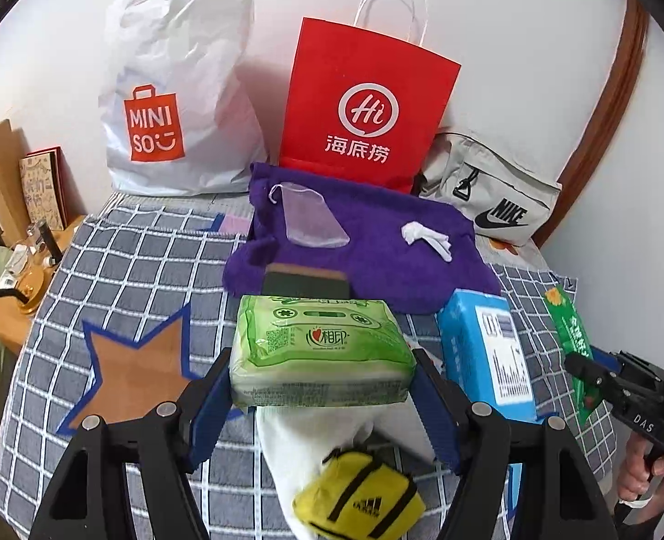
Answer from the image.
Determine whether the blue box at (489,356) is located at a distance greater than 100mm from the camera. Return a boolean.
true

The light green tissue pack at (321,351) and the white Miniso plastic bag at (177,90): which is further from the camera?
the white Miniso plastic bag

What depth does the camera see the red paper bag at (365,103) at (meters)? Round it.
about 0.34m

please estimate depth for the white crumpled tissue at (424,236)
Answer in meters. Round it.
about 0.41m

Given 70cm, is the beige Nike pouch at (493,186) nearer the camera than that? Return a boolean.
true

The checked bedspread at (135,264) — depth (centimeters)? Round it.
about 28cm

